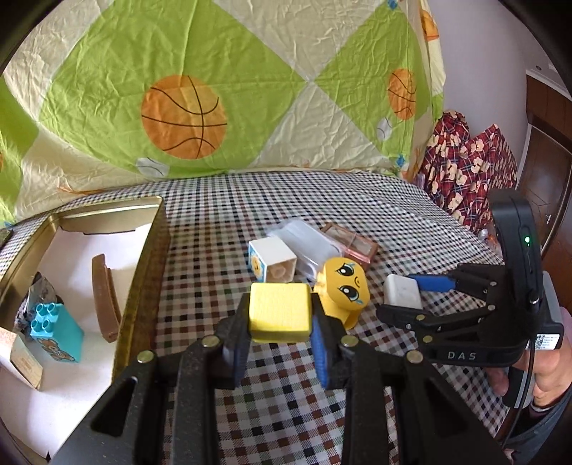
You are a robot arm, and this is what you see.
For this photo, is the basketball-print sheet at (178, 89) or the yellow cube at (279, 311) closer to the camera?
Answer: yellow cube
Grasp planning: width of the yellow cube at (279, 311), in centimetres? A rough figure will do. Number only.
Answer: 3
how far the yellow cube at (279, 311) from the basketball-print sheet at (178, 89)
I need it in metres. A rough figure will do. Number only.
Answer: 0.37
